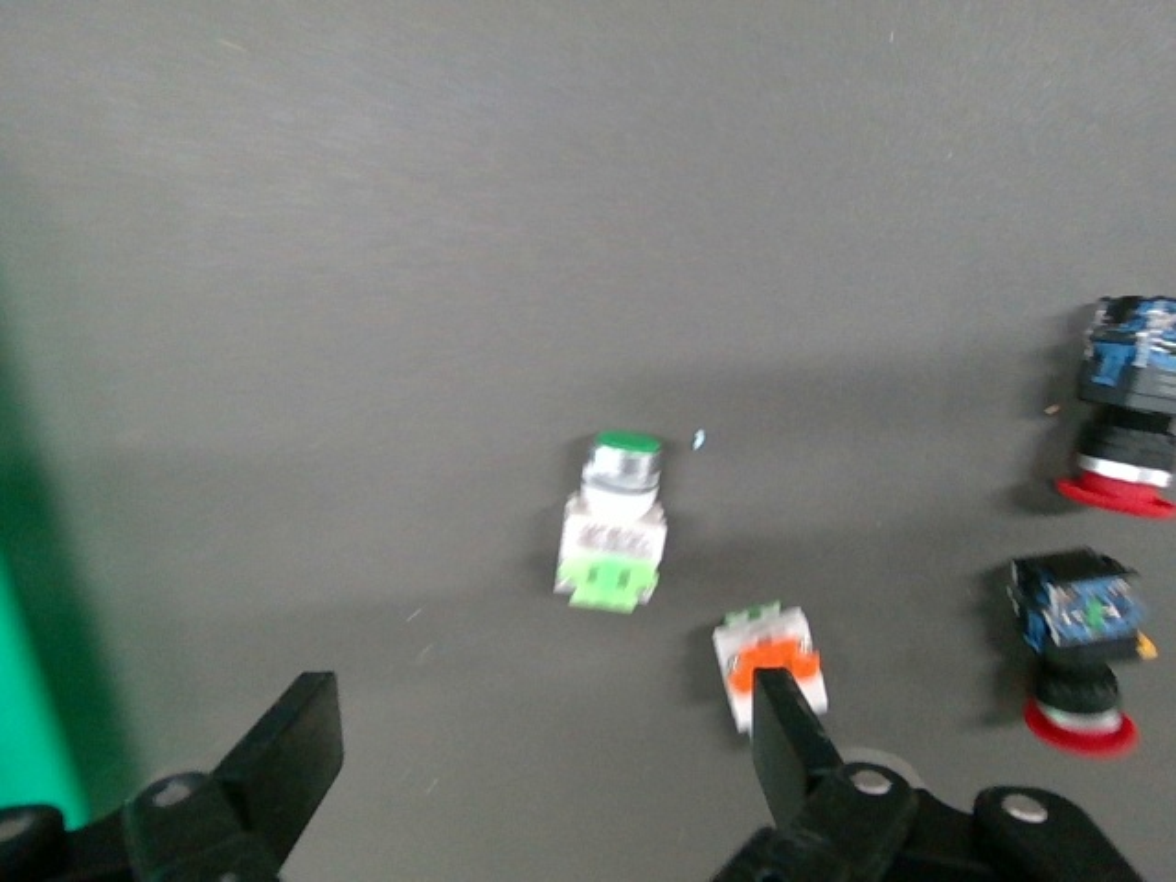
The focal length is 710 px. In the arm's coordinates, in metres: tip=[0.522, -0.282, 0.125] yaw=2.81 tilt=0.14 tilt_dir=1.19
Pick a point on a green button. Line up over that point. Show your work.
Green button: pixel (609, 524)
Spot straight below the gripper: (568, 544)
Gap right in the picture ≈ 0.015 m
Gap up in the picture ≈ 0.007 m
Picture right, in the arm's axes = (cos(yaw), sin(yaw)) = (cos(2.81), sin(2.81)) = (-0.946, 0.326)
Picture up, in the arm's axes = (-sin(yaw), cos(yaw)) = (-0.326, -0.946)
Move = gap right × picture right + gap up × picture up = 0.015 × (-0.946, 0.326) + 0.007 × (-0.326, -0.946) = (-0.016, -0.002) m
Goal = tip + move = (0.522, -0.282) + (-0.016, -0.002) = (0.506, -0.284) m
Distance to move = √((-0.016)² + (-0.002)²) = 0.016 m
Lined up already (within 0.02 m)? 0.016 < 0.02, so yes
